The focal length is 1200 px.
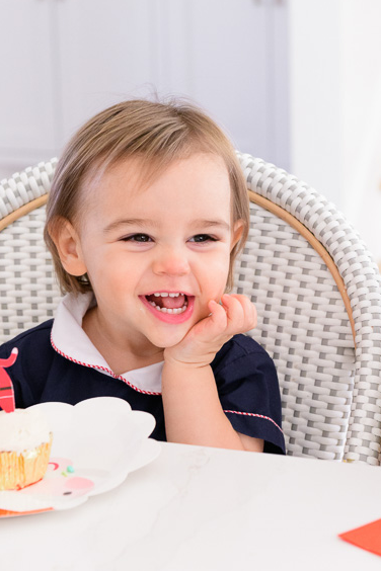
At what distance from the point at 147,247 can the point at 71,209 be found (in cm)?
13

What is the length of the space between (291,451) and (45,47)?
3.32 m

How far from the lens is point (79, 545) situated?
90cm

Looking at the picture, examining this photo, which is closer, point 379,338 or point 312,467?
point 312,467

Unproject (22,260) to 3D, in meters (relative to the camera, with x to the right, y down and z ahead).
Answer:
(-0.21, -0.03, 1.48)

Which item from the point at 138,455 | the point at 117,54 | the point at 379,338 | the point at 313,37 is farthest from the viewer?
the point at 117,54

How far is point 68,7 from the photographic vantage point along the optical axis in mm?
4384

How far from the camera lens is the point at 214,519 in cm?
94

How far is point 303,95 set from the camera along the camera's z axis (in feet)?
8.99

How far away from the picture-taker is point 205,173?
1.30m

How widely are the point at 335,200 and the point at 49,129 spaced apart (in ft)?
6.72

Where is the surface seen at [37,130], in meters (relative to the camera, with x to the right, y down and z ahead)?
(-0.59, -0.60, 4.57)

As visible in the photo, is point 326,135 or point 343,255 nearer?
point 343,255

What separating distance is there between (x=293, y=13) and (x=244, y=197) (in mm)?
1444

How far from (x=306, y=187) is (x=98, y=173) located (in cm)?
25

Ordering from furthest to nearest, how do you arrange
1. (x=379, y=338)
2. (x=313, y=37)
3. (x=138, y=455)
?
(x=313, y=37), (x=379, y=338), (x=138, y=455)

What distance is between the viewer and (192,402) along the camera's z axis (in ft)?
4.16

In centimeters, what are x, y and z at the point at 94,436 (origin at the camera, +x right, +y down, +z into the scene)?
(-9, 14, 108)

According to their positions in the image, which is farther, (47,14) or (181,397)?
(47,14)

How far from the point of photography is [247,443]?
130cm

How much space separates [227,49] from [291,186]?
116 inches

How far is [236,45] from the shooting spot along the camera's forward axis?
167 inches

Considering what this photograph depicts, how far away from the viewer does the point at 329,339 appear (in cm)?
137
